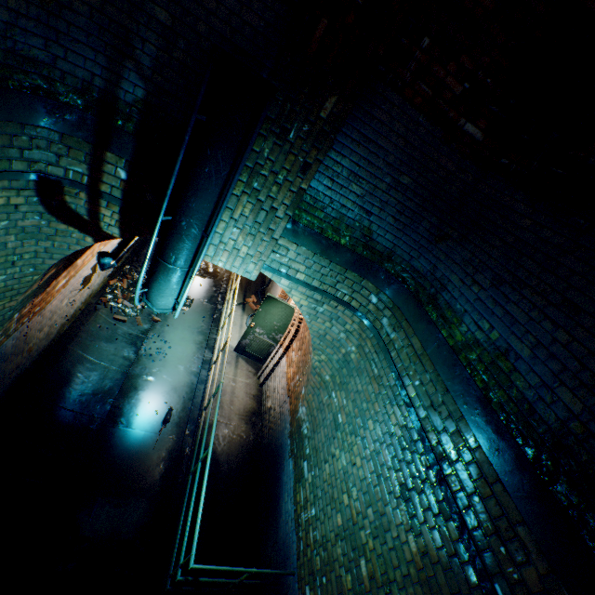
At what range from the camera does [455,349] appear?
3109mm

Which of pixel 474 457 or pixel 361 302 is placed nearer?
pixel 474 457

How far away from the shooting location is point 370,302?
436 centimetres

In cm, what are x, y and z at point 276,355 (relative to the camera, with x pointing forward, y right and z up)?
(732, -51, -143)

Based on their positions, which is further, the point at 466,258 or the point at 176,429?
the point at 176,429

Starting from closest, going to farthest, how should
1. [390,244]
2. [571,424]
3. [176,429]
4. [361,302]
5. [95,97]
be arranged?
1. [571,424]
2. [95,97]
3. [390,244]
4. [361,302]
5. [176,429]

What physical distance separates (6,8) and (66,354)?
6.05 meters

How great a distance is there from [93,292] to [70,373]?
79.8 inches

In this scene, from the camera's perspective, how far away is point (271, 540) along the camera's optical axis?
15.5 ft

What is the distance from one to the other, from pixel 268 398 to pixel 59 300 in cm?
462

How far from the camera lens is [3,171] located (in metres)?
2.76

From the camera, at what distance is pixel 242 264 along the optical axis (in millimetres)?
3902

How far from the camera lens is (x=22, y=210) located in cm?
313

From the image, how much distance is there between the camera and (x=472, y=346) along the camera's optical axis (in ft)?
9.66

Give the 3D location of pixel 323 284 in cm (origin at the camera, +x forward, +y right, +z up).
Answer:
(431, 37, 20)

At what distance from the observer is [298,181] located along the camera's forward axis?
3.34 m

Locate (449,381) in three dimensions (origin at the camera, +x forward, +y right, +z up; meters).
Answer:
(3.00, 1.53, -0.85)

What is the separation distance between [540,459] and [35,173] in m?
5.08

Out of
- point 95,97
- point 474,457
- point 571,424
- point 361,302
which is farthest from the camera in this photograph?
point 361,302

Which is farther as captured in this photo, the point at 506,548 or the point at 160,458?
the point at 160,458

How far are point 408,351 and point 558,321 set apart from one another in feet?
5.11

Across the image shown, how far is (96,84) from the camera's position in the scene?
2.78 m

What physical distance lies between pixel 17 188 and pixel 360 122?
139 inches
